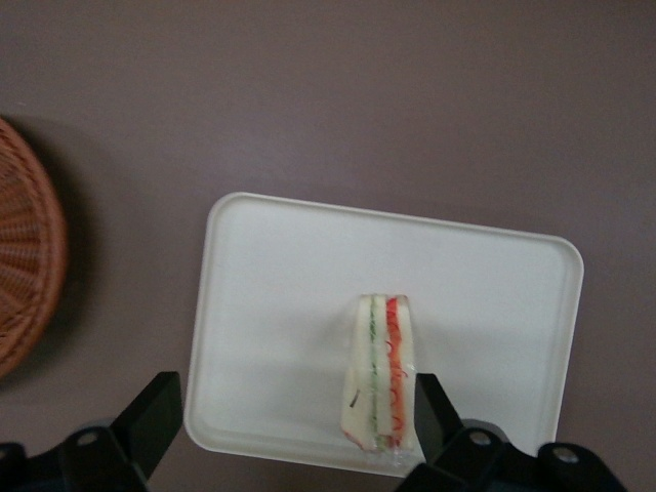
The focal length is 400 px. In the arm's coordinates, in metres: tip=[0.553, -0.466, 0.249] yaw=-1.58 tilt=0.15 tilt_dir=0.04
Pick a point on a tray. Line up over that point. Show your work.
Tray: at (267, 267)
Going straight down, the gripper lands at: (319, 299)
Error right in the image ≈ -0.053 m
Error up in the image ≈ 0.034 m
Image right, in the arm's axes = (cos(yaw), sin(yaw)) = (cos(-1.58), sin(-1.58)) = (-0.009, -1.000)
Image up, in the arm's axes = (-sin(yaw), cos(yaw)) = (1.000, -0.009)
Move = error right × image right + error up × image up = -0.053 × (-0.009, -1.000) + 0.034 × (1.000, -0.009) = (0.034, 0.053) m
Target = tip + move = (0.553, -0.466) + (0.034, 0.053) = (0.587, -0.413) m
Distance to move = √(0.034² + 0.053²) = 0.063 m
Lined up before moving (within 0.02 m)? 0.063 ≥ 0.02, so no
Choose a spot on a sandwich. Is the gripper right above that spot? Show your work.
Sandwich: at (384, 374)
Going straight down, the gripper lands at: (319, 299)
Error right in the image ≈ 0.061 m
Error up in the image ≈ -0.063 m
Image right, in the arm's axes = (cos(yaw), sin(yaw)) = (cos(-1.58), sin(-1.58)) = (-0.009, -1.000)
Image up, in the arm's axes = (-sin(yaw), cos(yaw)) = (1.000, -0.009)
Move = error right × image right + error up × image up = 0.061 × (-0.009, -1.000) + (-0.063) × (1.000, -0.009) = (-0.064, -0.060) m
Target = tip + move = (0.553, -0.466) + (-0.064, -0.060) = (0.489, -0.526) m
Distance to move = √((-0.064)² + (-0.060)²) = 0.088 m
Lined up (within 0.02 m)? 0.088 ≥ 0.02, so no
